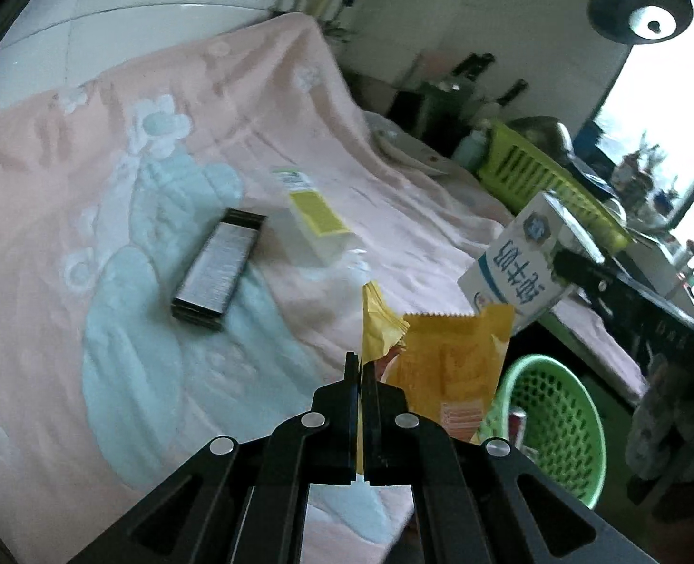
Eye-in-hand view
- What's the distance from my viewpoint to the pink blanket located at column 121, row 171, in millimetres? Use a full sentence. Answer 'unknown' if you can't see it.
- The camera is separated from the pink blanket located at column 121, row 171 by 264 mm.
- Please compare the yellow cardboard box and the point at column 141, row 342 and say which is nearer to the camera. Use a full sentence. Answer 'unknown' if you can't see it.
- unknown
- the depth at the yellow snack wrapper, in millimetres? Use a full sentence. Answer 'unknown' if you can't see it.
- From the viewpoint of this photo, the yellow snack wrapper is 136 mm away.
